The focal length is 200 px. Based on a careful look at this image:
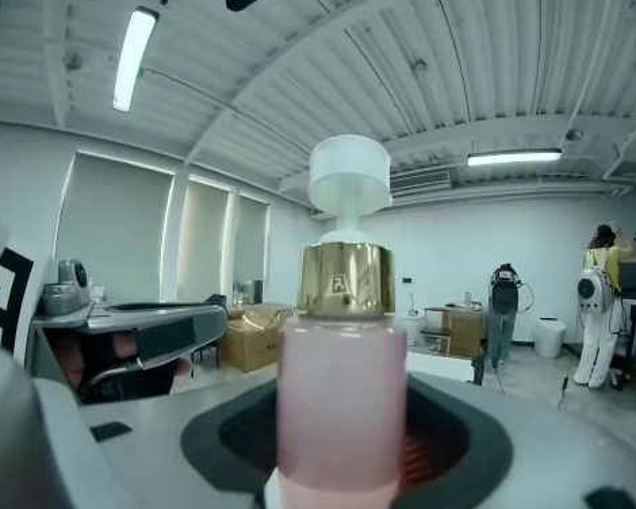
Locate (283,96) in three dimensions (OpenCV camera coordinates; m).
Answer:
(-0.412, -1.713, 1.952)

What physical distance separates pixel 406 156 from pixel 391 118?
0.859 m

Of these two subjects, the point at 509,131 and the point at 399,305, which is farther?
the point at 399,305

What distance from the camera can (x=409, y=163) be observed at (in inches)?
117.38

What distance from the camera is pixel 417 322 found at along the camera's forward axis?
2.853 m

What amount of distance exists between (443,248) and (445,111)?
2.380 meters

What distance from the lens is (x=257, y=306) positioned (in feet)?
9.316

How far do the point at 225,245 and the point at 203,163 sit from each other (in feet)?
4.756

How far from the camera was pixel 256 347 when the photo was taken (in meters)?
2.192

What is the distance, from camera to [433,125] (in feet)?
6.671

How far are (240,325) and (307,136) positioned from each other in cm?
262.6

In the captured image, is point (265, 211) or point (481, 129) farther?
point (265, 211)

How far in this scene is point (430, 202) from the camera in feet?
11.776

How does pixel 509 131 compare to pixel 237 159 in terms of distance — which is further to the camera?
pixel 237 159

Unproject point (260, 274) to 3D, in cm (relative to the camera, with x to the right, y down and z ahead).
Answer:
(-120.1, 39.9, 420.2)

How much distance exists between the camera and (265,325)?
2.346 meters

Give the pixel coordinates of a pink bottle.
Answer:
[336, 386]

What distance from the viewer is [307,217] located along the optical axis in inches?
201.90
